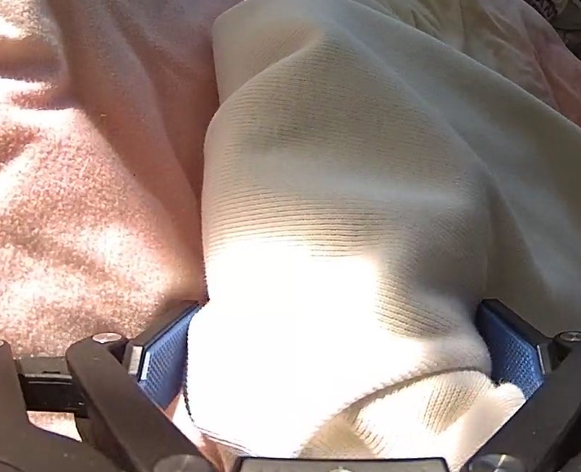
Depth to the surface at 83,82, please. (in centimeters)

16.8

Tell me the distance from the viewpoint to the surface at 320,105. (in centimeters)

14.8

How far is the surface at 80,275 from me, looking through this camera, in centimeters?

14.1

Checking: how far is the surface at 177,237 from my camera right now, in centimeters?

17.2

